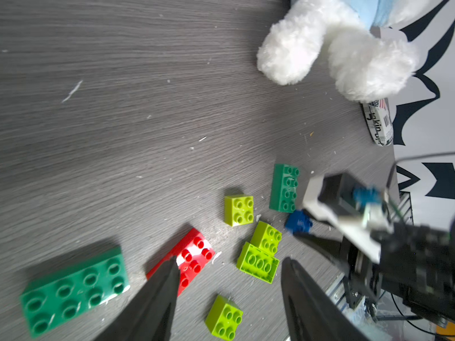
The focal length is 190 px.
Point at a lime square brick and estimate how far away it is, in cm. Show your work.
Location: (224, 318)
Endpoints: (209, 311), (238, 325)
Apparent size = √((238 - 209)² + (325 - 311)²) = 32 px
Real size ≈ 3.7 cm
Distance = focal length × real size / apparent size = 190 × 3.7 / 32 = 22.0 cm
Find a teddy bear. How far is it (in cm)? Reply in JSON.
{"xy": [372, 65], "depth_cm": 20.6}
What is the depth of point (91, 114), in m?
0.166
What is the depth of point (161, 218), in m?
0.196
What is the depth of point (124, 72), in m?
0.180
